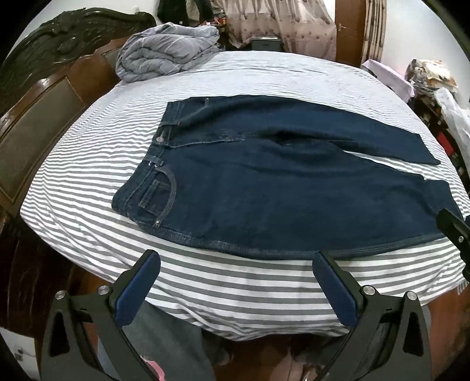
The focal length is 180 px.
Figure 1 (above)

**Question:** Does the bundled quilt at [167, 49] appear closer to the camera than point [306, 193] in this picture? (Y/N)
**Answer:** N.

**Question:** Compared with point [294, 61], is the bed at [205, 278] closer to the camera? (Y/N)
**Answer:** Y.

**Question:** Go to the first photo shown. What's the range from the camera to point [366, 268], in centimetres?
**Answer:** 21.6 cm.

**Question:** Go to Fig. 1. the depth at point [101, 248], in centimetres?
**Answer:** 26.3 cm.

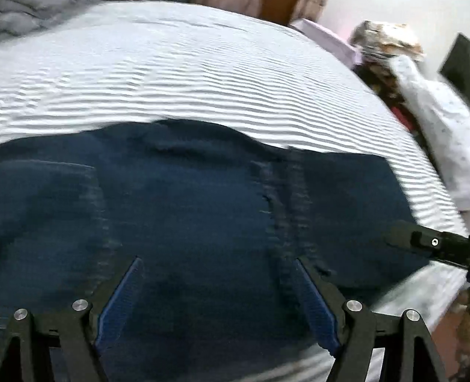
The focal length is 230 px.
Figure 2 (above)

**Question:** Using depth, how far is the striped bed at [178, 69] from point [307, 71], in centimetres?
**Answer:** 46.0 cm.

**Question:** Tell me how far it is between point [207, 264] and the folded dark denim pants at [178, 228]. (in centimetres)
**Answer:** 4.4 cm.

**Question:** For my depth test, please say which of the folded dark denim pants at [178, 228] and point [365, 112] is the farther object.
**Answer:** Point [365, 112].

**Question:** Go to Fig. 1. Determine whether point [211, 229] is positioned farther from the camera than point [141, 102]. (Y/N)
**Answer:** N.

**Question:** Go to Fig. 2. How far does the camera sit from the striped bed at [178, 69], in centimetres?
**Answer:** 40.8 cm.

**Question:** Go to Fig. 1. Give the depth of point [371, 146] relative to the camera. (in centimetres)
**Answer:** 33.1 cm.

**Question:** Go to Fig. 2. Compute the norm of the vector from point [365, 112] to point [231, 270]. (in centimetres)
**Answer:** 67.5 cm.

